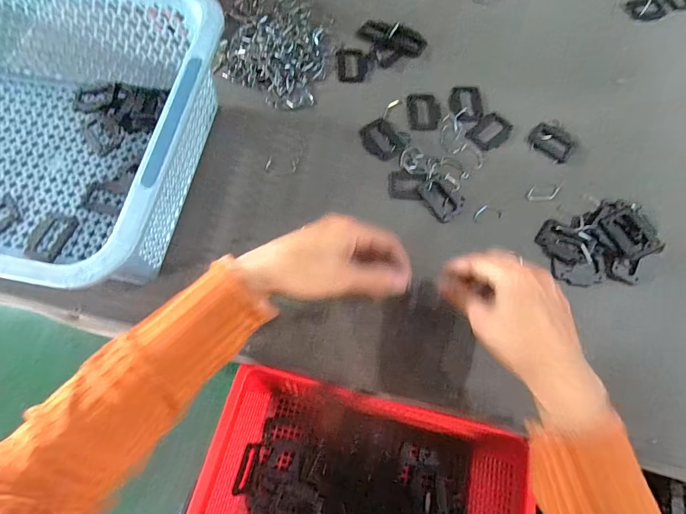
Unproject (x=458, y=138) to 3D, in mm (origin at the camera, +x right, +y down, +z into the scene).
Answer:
(138, -141, 436)

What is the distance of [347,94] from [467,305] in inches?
12.15

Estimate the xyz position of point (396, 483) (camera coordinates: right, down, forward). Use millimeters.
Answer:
(61, 259, 418)

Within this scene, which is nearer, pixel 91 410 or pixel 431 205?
pixel 91 410

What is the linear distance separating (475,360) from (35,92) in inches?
23.87

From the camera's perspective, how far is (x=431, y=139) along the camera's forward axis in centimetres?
43.5

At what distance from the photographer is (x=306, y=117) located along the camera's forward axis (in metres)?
0.444

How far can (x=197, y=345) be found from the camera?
250 mm

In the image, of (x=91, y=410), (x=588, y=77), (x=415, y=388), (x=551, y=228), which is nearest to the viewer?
(x=91, y=410)

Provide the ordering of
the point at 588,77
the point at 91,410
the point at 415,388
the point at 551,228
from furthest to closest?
the point at 588,77, the point at 551,228, the point at 415,388, the point at 91,410

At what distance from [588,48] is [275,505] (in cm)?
69.2

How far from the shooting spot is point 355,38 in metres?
0.489

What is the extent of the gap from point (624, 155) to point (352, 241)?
362 millimetres

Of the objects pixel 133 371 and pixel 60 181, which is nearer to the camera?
pixel 133 371

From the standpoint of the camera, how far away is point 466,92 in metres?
0.461

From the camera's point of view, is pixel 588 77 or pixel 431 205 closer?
pixel 431 205

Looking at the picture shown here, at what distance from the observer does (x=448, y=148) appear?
0.430 meters

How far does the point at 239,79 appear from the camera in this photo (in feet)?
1.520

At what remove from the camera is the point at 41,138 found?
1.421 feet

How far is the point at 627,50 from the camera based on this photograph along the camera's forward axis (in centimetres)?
49.8

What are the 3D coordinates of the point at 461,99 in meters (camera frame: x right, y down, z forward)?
(0.147, -0.197, 0.456)

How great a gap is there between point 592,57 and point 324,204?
1.386 feet

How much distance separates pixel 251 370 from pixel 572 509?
27.6 centimetres
